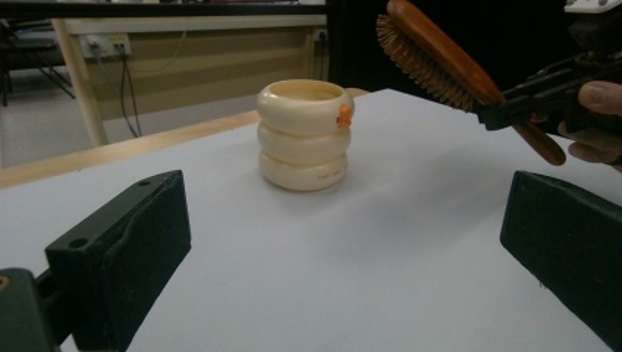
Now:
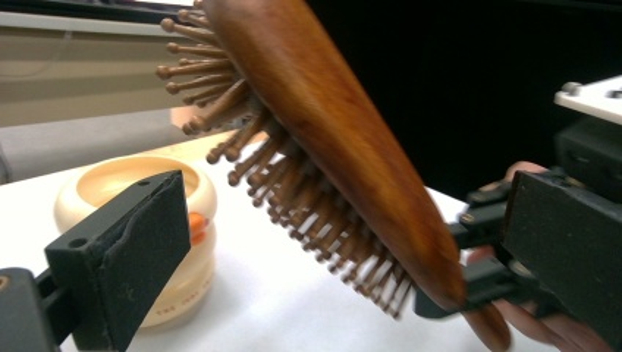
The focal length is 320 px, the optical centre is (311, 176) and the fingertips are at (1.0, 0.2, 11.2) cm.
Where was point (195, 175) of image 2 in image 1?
[337, 89]
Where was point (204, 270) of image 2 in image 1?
[344, 157]
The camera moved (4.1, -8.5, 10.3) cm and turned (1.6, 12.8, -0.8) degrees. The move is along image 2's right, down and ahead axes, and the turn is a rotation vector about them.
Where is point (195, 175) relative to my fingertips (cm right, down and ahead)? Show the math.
Same point in image 1: (337, 89)
Lens distortion: small
Corrected for the turn = (337, 89) rotated by (-1.6, -12.8, 0.8) degrees = (266, 98)
Parallax in y = 98 − 175 = -77 px
Pixels from centre = 98 − 176 = -78 px
Depth = (focal length × move down − pixels from centre × move ahead) / parallax = (320 × (-8.5) − (-78) × 10.3) / (-77) = (-2720 − (-803.4)) / (-77) = -1916.6 / (-77) = 24.9 cm
Right of the camera = (x − centre x) × depth / focal length = (195 − 311) × 24.9 / 320 = -9.0 cm
Down from the camera = (y − centre y) × depth / focal length = (175 − 176) × 24.9 / 320 = -0.1 cm
Offset = (right, down, depth) − fingertips = (-9.0, -0.1, 24.9) − (1.0, 0.2, 11.2) = (-10.0, -0.3, 13.7) cm
Between the fingers? no
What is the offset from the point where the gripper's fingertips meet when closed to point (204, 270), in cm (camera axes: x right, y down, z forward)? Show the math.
Same point in image 1: (344, 157)
Lens distortion: small
Corrected for the turn = (344, 157) rotated by (-1.6, -12.8, 0.8) degrees = (272, 166)
Parallax in y = 166 − 270 = -104 px
Pixels from centre = 166 − 176 = -10 px
Depth = (focal length × move down − pixels from centre × move ahead) / parallax = (320 × (-8.5) − (-10) × 10.3) / (-104) = (-2720 − (-103)) / (-104) = -2617 / (-104) = 25.2 cm
Right of the camera = (x − centre x) × depth / focal length = (204 − 311) × 25.2 / 320 = -8.4 cm
Down from the camera = (y − centre y) × depth / focal length = (270 − 176) × 25.2 / 320 = 7.4 cm
Offset = (right, down, depth) − fingertips = (-8.4, 7.4, 25.2) − (1.0, 0.2, 11.2) = (-9.4, 7.2, 14.0) cm
Between the fingers? no
